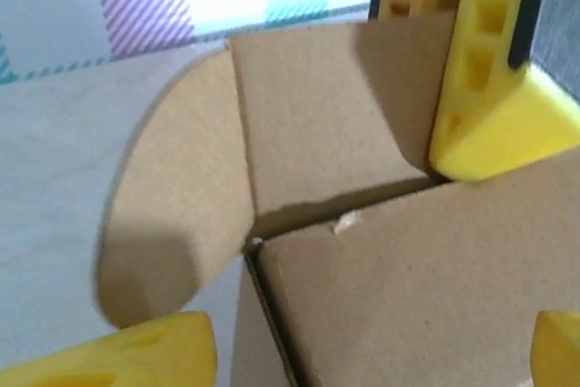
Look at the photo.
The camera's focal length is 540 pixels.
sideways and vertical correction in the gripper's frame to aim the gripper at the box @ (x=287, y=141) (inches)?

Left 0.7 in; up 0.8 in

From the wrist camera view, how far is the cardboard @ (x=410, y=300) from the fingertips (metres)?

0.027 m

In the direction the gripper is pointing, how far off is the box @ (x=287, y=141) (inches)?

1.4 in

